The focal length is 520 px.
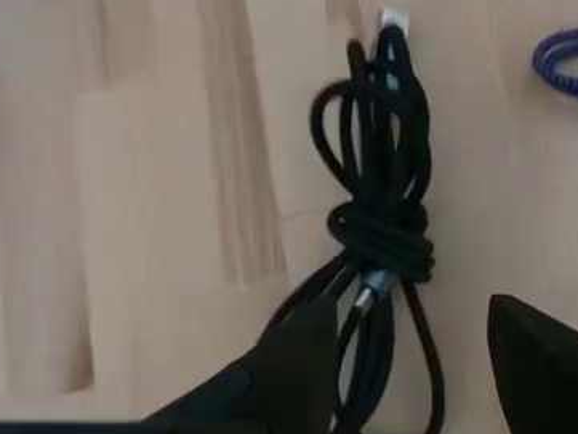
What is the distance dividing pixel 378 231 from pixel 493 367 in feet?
0.214

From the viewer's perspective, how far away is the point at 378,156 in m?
0.165

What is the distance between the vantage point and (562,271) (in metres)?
0.159

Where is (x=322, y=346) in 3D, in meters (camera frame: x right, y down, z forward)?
(0.006, 0.021, 0.084)

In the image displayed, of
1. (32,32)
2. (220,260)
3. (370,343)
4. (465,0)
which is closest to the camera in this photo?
(370,343)

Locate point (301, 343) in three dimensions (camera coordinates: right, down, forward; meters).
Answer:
(0.002, 0.020, 0.080)

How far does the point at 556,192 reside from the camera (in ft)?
0.536

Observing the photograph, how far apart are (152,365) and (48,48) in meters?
0.160

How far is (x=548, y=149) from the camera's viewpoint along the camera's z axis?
166mm

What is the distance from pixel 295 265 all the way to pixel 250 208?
30 mm

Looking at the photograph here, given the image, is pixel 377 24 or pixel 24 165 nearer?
pixel 377 24

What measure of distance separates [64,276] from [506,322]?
20.9 centimetres

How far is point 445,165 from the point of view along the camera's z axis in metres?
0.180

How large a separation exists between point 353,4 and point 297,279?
0.360 feet

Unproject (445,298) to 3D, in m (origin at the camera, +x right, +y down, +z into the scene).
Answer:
(0.055, 0.028, 0.174)

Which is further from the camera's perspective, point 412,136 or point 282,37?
point 282,37

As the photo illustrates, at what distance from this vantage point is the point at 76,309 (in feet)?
0.788

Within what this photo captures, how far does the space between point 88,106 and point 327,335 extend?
203mm

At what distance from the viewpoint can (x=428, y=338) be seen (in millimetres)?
172

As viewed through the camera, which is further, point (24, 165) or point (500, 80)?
point (24, 165)

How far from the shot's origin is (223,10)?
22.8 cm

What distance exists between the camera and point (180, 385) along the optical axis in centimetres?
21.4

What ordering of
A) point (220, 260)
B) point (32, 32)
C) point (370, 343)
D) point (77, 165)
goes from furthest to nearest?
point (32, 32)
point (77, 165)
point (220, 260)
point (370, 343)
